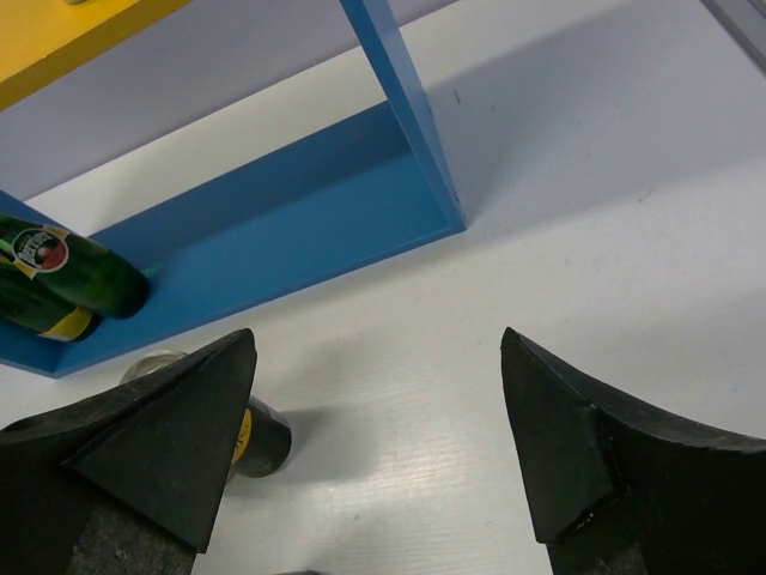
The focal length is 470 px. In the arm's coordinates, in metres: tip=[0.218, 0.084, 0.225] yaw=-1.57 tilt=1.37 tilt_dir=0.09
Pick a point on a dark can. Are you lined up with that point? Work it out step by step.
Dark can: pixel (266, 441)
Going straight down, the gripper lands at: (507, 447)
Error right in the picture ≈ -0.172 m
Error up in the picture ≈ 0.005 m
Picture right, in the arm's axes = (cos(yaw), sin(yaw)) = (cos(-1.57), sin(-1.57)) = (0.001, -1.000)
Picture up, in the arm's axes = (-sin(yaw), cos(yaw)) = (1.000, 0.001)
Move = error right × picture right + error up × picture up = -0.172 × (0.001, -1.000) + 0.005 × (1.000, 0.001) = (0.005, 0.172) m
Goal = tip + move = (0.218, 0.084) + (0.005, 0.172) = (0.223, 0.256) m
Length of the move = √(0.005² + 0.172²) = 0.172 m
Lined up (within 0.02 m)? 0.172 ≥ 0.02, so no
